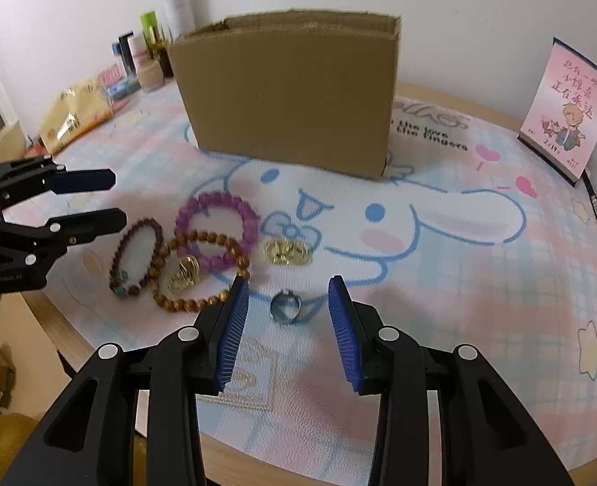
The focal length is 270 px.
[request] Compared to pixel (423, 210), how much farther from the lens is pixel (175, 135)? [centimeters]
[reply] around 7.6 centimetres
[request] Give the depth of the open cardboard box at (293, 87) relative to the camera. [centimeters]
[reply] around 16.2 centimetres
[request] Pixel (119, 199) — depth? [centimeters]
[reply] around 21.4 centimetres
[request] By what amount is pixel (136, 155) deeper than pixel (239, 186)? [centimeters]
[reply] around 3.8 centimetres
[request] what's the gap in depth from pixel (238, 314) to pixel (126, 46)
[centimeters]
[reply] around 25.7 centimetres
